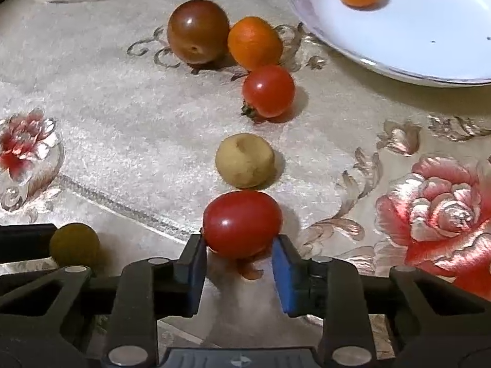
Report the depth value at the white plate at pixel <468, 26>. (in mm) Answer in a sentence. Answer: From the lens, the white plate at pixel <468, 26> is about 226mm away.
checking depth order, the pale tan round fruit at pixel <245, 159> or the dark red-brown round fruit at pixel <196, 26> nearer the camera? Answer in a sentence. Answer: Of the pale tan round fruit at pixel <245, 159> and the dark red-brown round fruit at pixel <196, 26>, nearest the camera position is the pale tan round fruit.
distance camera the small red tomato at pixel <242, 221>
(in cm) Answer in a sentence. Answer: The small red tomato at pixel <242, 221> appears at a camera distance of 13.8cm.
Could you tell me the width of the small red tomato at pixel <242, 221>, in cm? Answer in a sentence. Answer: To fit around the small red tomato at pixel <242, 221>, the fingers should spread 3.1cm.
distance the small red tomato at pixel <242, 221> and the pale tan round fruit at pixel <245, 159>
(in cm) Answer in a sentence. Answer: The distance from the small red tomato at pixel <242, 221> to the pale tan round fruit at pixel <245, 159> is 4.6cm.
